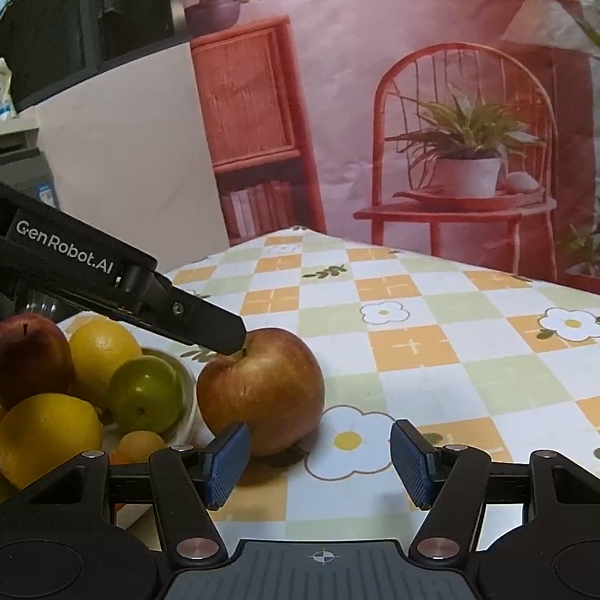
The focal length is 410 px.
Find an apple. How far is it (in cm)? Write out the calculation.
Pixel: (269, 386)
Edges: (211, 431), (314, 357)
Size in the image = sqrt((314 - 211)^2 + (431 - 357)^2) = 127 px
Physical size ≈ 6.1 cm
Distance = focal length * physical size / size in the image = 410 * 6.1 / 127 = 19.7 cm
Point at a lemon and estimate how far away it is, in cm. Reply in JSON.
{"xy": [50, 428], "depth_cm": 16.7}
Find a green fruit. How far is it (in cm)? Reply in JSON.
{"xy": [144, 398], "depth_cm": 20.8}
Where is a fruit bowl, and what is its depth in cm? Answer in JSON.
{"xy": [189, 400], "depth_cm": 21.5}
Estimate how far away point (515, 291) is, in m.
0.34
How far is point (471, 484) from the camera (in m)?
0.08
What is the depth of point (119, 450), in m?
0.19
